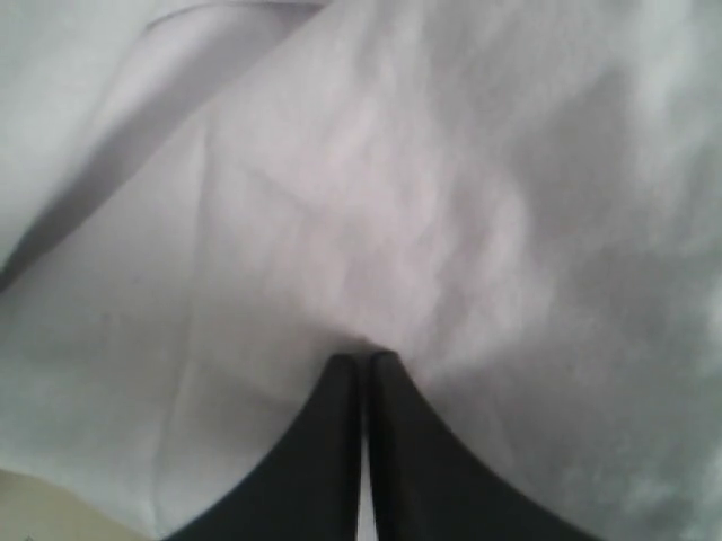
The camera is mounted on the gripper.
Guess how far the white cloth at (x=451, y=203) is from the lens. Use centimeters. 11.2 cm
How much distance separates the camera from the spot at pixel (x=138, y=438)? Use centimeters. 12.5 cm
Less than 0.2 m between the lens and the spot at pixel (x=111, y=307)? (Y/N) Y
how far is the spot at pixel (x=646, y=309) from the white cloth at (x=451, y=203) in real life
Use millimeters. 43 mm
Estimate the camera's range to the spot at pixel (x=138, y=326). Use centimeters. 12.4 cm
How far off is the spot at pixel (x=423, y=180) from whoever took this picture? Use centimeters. 11.2 cm
